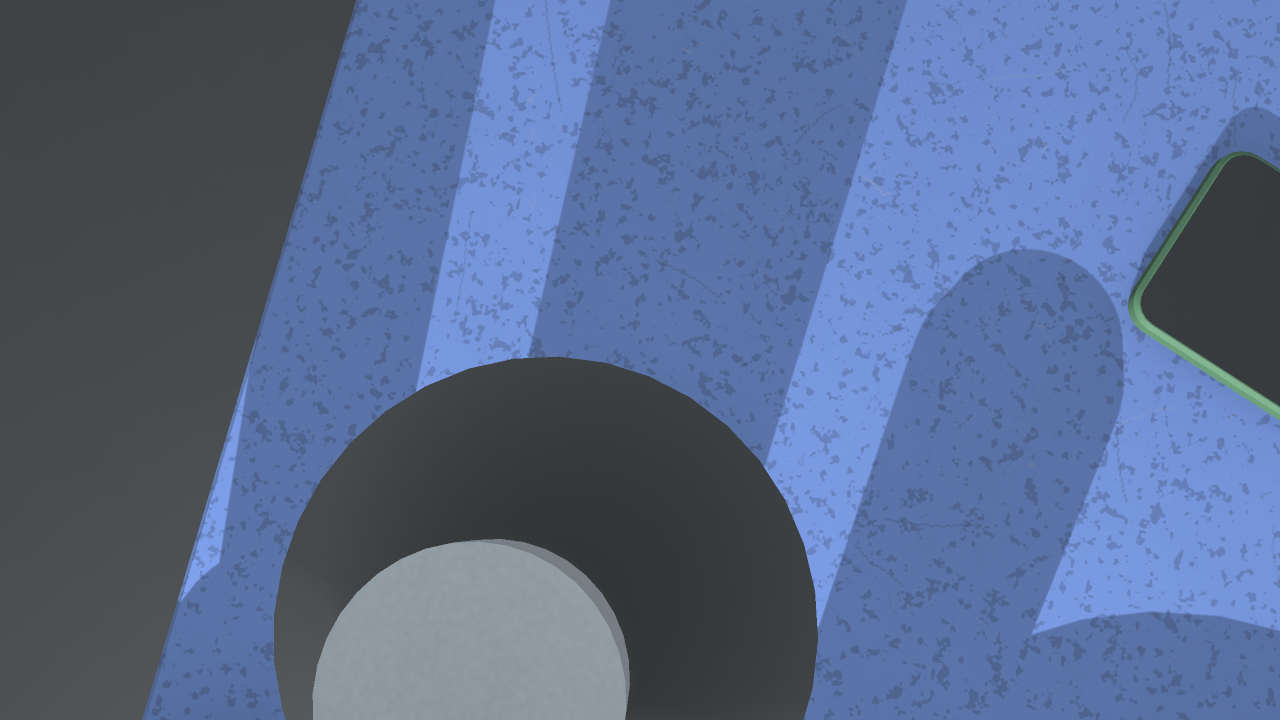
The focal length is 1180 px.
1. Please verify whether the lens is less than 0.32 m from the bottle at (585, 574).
yes
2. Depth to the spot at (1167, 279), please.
about 0.424 m
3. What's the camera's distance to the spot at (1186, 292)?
about 0.423 m
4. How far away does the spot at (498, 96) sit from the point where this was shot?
about 0.444 m
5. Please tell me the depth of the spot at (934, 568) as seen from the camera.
about 0.419 m
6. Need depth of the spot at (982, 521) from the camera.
about 0.421 m
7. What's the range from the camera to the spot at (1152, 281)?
about 0.424 m
